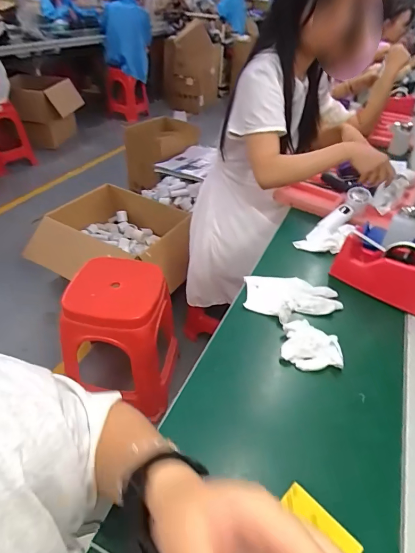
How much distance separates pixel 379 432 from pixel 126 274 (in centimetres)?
79.4

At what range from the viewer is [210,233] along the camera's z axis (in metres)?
1.17

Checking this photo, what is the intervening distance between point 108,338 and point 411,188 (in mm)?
929

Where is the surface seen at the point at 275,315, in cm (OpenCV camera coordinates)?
(11.9, 6.7, 61.7)

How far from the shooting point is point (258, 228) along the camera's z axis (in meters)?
1.07

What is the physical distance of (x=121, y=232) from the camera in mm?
1740

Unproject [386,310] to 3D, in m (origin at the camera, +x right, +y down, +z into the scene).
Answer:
(0.331, 0.064, 0.656)

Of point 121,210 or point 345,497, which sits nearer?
point 345,497

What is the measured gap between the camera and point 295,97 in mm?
967

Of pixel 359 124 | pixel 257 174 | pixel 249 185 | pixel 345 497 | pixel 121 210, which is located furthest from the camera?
pixel 121 210

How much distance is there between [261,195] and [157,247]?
0.51m

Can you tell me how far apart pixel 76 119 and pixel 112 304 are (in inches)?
83.45

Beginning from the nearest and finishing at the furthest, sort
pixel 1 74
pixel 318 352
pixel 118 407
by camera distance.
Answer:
pixel 118 407 < pixel 318 352 < pixel 1 74

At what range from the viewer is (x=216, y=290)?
1.22 metres

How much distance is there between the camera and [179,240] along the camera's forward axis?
139.5 centimetres

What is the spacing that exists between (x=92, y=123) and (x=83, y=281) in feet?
6.51

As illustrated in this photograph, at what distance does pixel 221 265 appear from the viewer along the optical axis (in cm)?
117.4

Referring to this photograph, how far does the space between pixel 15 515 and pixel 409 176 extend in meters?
1.13

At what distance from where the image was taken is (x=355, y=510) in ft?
1.45

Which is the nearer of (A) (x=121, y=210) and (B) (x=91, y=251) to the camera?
(B) (x=91, y=251)

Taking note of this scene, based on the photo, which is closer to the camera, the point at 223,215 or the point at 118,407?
the point at 118,407

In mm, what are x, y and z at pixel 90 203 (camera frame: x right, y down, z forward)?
(-576, -361, 1743)

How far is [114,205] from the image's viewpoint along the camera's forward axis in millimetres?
1742
